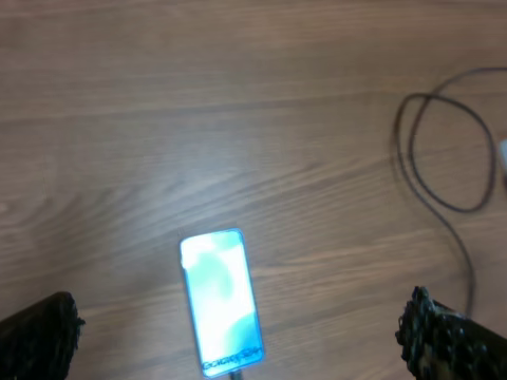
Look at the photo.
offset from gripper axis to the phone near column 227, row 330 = left 2.1 centimeters and down 24.9 centimeters
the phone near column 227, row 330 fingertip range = 32.9 centimeters
